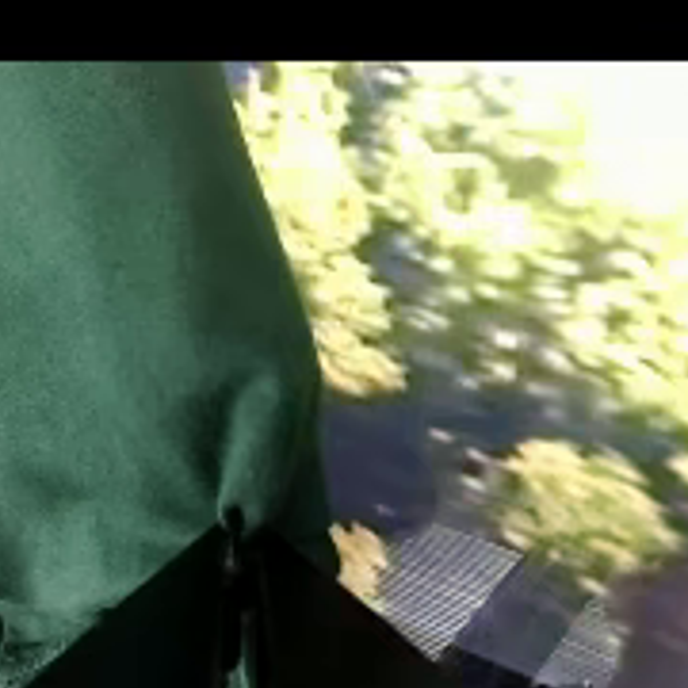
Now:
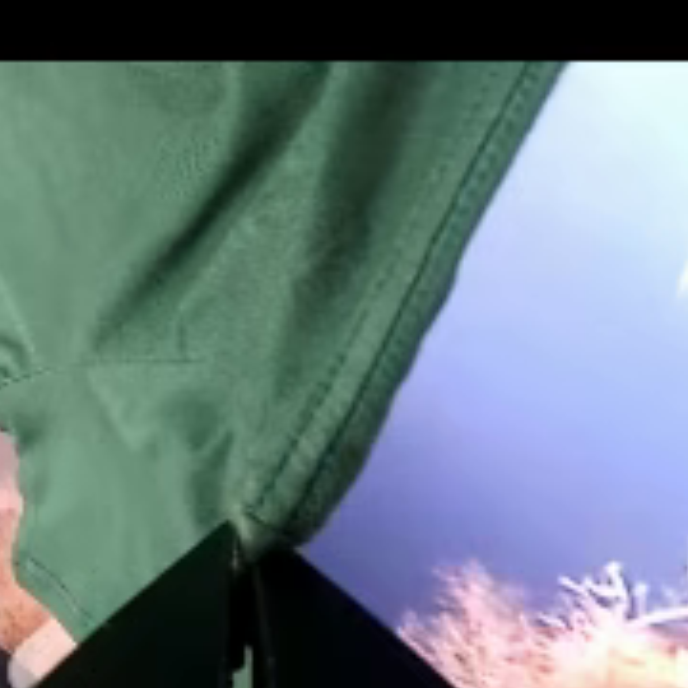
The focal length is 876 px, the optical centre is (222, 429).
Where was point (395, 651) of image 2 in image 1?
on the gripper
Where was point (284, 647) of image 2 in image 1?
on the gripper
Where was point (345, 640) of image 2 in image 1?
on the gripper
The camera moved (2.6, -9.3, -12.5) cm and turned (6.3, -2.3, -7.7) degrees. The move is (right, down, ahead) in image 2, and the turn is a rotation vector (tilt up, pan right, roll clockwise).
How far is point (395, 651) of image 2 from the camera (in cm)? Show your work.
In image 1: it moves with the camera, so can't triangulate
Depth ≈ 13.3 cm
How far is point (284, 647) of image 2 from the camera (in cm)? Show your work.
In image 1: it moves with the camera, so can't triangulate
Depth ≈ 13.6 cm
